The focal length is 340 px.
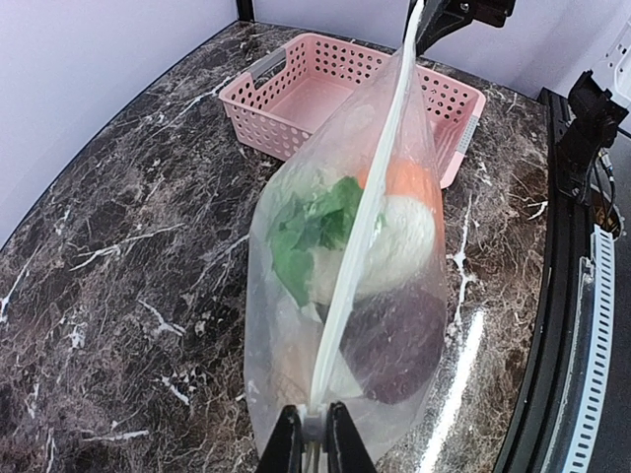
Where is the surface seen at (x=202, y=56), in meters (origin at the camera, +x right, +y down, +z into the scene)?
(-0.212, -0.368, 0.597)

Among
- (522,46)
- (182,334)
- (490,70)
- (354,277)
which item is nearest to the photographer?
(354,277)

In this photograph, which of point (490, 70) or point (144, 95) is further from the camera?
point (490, 70)

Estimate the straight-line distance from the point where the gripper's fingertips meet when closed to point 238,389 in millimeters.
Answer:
233

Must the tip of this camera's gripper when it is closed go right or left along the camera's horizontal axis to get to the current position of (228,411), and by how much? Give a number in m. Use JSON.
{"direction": "left", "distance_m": 0.077}

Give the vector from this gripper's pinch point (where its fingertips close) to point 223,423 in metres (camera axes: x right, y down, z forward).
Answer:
(-0.081, 0.119, 0.186)

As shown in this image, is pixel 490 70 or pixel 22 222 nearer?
pixel 22 222

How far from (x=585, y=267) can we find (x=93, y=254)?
638 mm

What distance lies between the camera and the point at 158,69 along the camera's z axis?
58.5 centimetres

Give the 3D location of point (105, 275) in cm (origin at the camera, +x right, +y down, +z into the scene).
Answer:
(-24.5, 4.5, 35.9)

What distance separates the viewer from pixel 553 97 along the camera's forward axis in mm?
527

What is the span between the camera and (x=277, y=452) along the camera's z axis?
0.065 m

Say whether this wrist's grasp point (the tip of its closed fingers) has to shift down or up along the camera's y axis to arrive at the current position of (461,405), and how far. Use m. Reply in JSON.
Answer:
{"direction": "down", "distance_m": 0.108}

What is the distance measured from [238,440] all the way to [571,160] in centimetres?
58.4

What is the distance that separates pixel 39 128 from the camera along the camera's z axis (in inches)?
16.01

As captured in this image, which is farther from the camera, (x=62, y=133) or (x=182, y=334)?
(x=62, y=133)

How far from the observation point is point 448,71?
55.4 centimetres

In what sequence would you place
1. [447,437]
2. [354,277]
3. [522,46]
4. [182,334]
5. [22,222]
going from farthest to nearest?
[522,46] > [22,222] > [182,334] > [447,437] > [354,277]

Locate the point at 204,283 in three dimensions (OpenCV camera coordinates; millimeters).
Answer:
(-110, 49, 352)

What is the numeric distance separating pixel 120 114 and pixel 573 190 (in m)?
0.752

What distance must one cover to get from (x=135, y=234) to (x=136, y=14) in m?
0.431

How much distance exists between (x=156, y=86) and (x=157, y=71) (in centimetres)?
6.2

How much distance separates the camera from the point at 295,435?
0.074 meters

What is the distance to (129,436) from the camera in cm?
26.8

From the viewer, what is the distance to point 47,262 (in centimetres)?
36.9

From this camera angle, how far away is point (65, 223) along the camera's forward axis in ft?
1.313

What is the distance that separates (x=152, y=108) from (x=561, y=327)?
0.684 m
